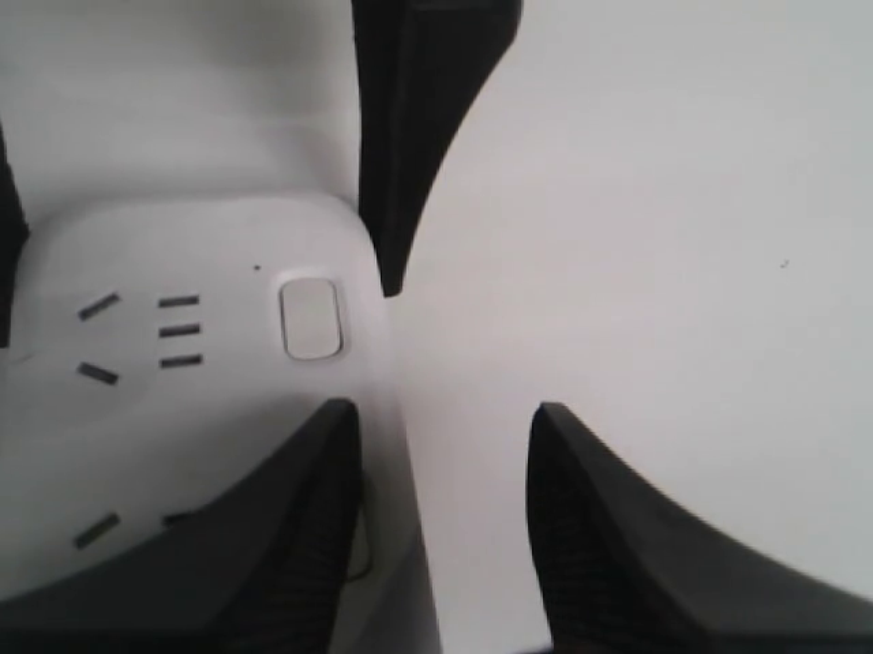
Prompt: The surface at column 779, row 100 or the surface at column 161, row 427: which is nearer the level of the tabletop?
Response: The surface at column 779, row 100.

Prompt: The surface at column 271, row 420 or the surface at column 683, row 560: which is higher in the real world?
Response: The surface at column 683, row 560.

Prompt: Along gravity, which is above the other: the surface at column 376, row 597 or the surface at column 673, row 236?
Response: The surface at column 376, row 597.

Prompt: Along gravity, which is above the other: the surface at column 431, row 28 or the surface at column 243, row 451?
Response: The surface at column 431, row 28.

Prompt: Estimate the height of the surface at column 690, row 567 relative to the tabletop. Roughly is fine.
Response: 9 centimetres.

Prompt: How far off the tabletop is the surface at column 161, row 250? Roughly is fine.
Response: 3 centimetres.

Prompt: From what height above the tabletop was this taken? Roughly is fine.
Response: 16 centimetres.

